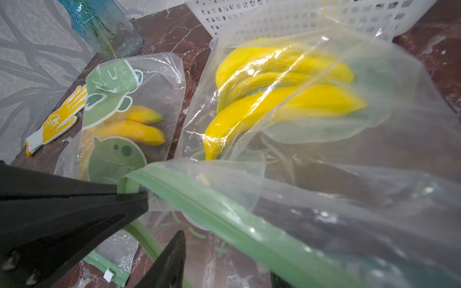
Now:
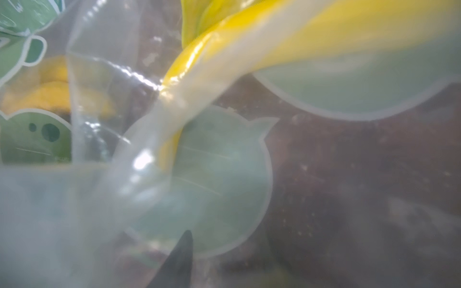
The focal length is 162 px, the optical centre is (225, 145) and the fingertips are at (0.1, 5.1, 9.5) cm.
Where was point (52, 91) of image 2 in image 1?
[130, 126]
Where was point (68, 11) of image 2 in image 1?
[146, 83]
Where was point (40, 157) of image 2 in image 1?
[116, 165]
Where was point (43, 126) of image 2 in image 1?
[122, 146]
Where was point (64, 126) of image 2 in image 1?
[135, 147]
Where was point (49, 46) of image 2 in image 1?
[133, 102]
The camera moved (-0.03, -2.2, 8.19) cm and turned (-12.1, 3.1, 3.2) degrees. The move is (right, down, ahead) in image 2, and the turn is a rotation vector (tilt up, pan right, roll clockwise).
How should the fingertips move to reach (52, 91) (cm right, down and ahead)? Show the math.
Match in image 1: (130, 126)
Lens distortion: small
With the camera's turn undone = (130, 126) rotated by (12.1, -3.1, -3.2) degrees = (111, 95)
Shift in x = 111 - 52 = 59 px
Pixels from centre = 111 - 225 = -114 px
Depth = (focal length * move right - pixels from centre * move ahead) / shift = (162 * (-0.03) - (-114) * 8.19) / 59 = (-4.86 - (-933.66)) / 59 = 928.8 / 59 = 15.7 cm
Right of the camera ≈ -16.8 cm
Down from the camera ≈ -4.9 cm
From the fingertips = (right, down, depth) - fingertips = (-16.8, -4.9, 15.7) - (0.1, 5.1, 9.5) = (-16.9, -10.0, 6.2) cm
Between the fingers? no
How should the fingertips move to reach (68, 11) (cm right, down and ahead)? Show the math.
Match in image 1: (146, 83)
Lens distortion: small
With the camera's turn undone = (146, 83) rotated by (12.1, -3.1, -3.2) degrees = (120, 43)
Shift in x = 120 - 68 = 52 px
Pixels from centre = 120 - 225 = -105 px
Depth = (focal length * move right - pixels from centre * move ahead) / shift = (162 * (-0.03) - (-105) * 8.19) / 52 = (-4.86 - (-859.95)) / 52 = 855.09 / 52 = 16.4 cm
Right of the camera ≈ -15.9 cm
Down from the camera ≈ -12.7 cm
From the fingertips = (right, down, depth) - fingertips = (-15.9, -12.7, 16.4) - (0.1, 5.1, 9.5) = (-16.0, -17.8, 6.9) cm
Between the fingers? no
